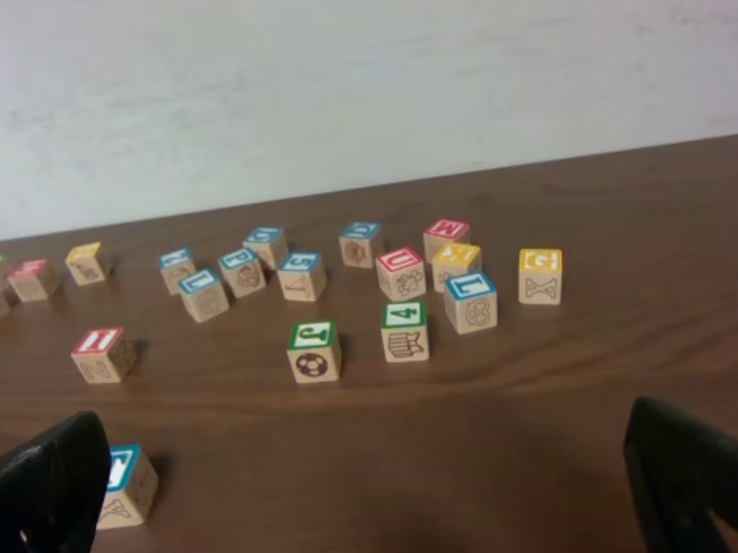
Q: Without touching the camera, which way should the yellow-faced cube located at (540, 262) be moved sideways so that it's centred horizontally in the frame?
A: Left.
Q: Horizontally, relative to the yellow-faced cube located at (540, 262), is the green-faced cube located at (403, 315) left or right in the picture?
A: Left.
Q: Is the 5 cm opening of the gripper wide enough for the green-faced cube located at (403, 315)? Write 1 for yes and 0 for no.
A: 1
Q: is the yellow-faced cube located at (540, 262) too wide for a gripper opening of 5 cm? Write 1 for yes and 0 for no.
A: 0
